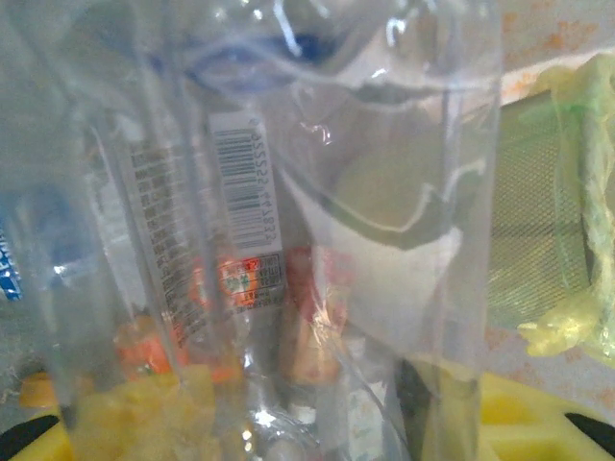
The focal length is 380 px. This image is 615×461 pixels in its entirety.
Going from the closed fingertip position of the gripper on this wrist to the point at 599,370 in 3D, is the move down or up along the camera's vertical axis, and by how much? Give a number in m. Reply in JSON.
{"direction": "down", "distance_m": 0.181}

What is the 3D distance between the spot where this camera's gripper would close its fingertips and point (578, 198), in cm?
22.5

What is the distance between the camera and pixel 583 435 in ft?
0.177

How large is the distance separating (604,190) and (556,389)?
53.2 centimetres

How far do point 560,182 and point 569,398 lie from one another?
0.533m

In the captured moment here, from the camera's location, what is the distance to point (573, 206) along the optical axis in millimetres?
235

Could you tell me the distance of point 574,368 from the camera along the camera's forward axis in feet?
1.981

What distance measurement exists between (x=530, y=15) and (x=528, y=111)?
26.0 centimetres

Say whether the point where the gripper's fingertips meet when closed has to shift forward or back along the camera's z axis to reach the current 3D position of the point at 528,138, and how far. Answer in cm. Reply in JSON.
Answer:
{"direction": "forward", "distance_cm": 17.1}

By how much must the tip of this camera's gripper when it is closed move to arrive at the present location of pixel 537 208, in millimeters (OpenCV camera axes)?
(159, -50, 163)

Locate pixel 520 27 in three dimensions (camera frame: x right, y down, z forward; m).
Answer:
(0.264, -0.248, 0.455)

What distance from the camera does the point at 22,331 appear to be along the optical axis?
10.57 inches

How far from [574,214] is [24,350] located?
384 mm

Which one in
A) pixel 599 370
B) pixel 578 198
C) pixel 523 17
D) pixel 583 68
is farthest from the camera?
pixel 599 370

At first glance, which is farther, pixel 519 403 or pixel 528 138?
pixel 528 138

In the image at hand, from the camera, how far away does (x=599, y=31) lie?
0.443 meters

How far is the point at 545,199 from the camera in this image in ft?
0.823

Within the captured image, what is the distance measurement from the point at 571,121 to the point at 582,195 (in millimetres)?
49

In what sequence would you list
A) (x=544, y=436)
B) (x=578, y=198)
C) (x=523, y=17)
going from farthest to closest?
(x=523, y=17)
(x=578, y=198)
(x=544, y=436)

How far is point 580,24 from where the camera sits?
43.8 centimetres

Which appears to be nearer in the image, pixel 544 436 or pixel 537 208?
pixel 544 436

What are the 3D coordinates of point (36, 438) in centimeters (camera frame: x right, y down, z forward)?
(-4.3, 3.3, 6.0)

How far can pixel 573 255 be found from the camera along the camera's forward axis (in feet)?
0.790

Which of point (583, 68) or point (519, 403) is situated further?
point (583, 68)

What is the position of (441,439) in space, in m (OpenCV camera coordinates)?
(0.022, 0.033, 0.060)

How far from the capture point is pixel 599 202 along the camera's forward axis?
22.8 centimetres

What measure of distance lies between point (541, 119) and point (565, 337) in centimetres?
15.5
